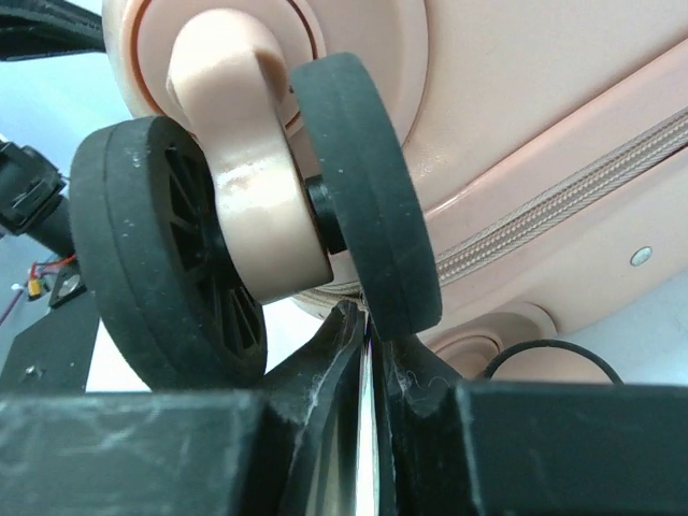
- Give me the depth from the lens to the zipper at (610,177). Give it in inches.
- 6.3 inches.
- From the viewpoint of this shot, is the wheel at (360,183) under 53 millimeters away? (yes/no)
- No.
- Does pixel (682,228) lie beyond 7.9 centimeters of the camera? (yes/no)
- Yes.
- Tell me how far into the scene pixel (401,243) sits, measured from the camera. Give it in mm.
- 83 millimeters.
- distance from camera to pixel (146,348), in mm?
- 86 millimeters.
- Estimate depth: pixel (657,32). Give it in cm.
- 13.3 centimeters.
